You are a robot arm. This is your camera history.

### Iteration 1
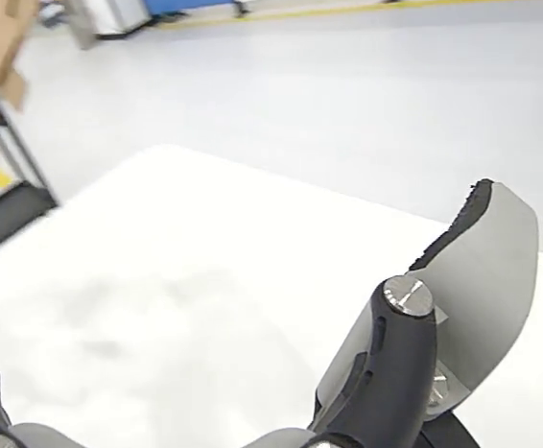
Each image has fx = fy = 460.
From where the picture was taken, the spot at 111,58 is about 10.9 ft away.

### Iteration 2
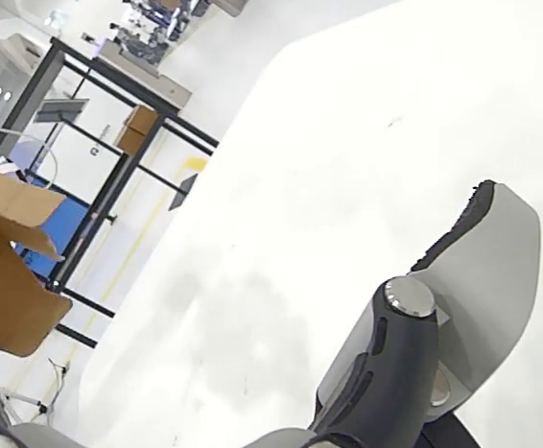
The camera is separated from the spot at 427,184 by 1.0 ft.
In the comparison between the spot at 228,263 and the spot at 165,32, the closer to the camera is the spot at 228,263.
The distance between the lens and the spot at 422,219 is 0.9 ft.
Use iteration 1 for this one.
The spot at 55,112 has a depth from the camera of 9.0 ft.
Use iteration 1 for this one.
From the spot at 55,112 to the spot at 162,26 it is 4.7 ft.
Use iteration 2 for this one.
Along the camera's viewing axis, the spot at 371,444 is 0.2 ft out.
